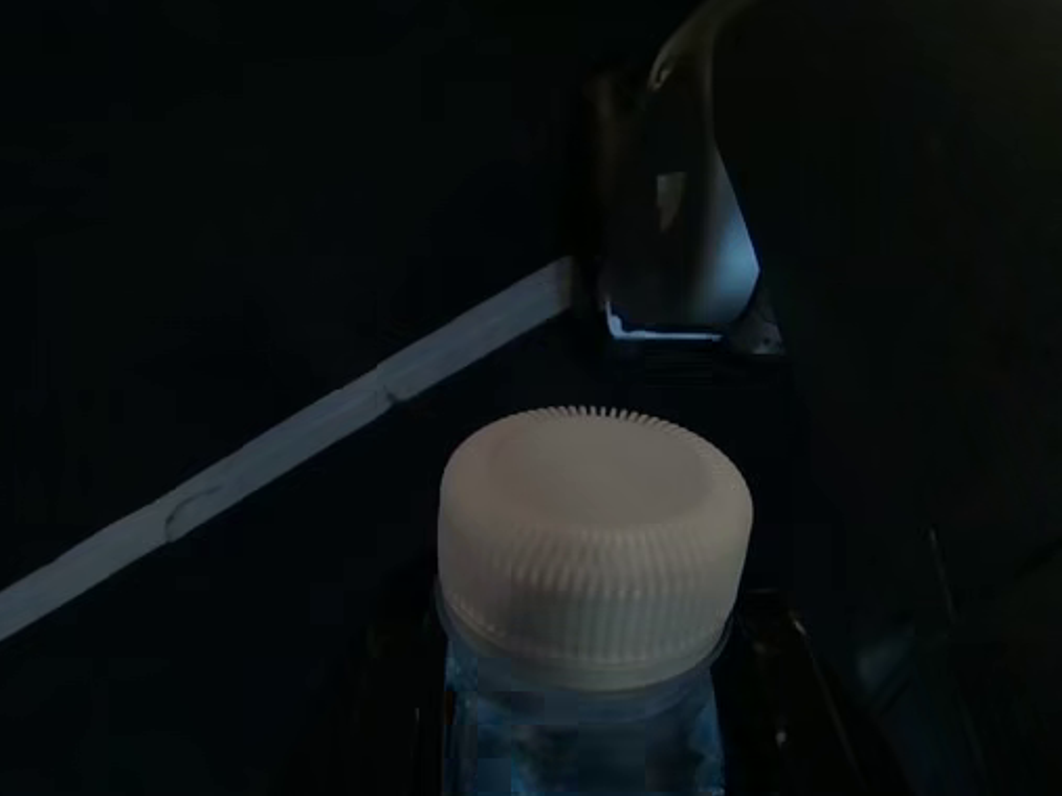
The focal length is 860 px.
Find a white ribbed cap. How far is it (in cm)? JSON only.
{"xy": [598, 545], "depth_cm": 6.6}
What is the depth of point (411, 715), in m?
0.07
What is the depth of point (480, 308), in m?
0.50
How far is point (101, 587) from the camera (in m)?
0.53
